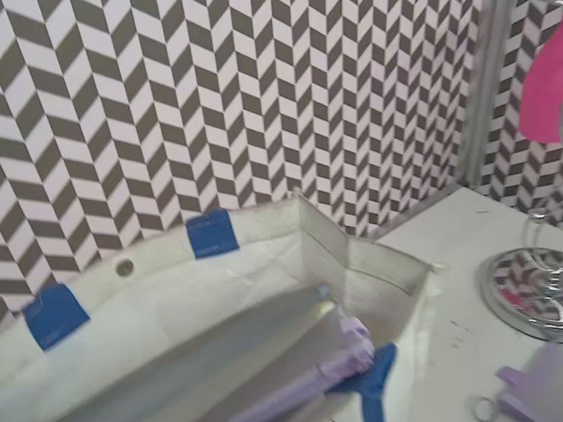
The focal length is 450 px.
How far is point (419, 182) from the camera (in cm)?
76.2
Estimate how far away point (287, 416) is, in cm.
25.4
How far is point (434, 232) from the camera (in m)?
0.704
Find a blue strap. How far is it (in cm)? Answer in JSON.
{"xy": [53, 314], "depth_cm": 35.8}
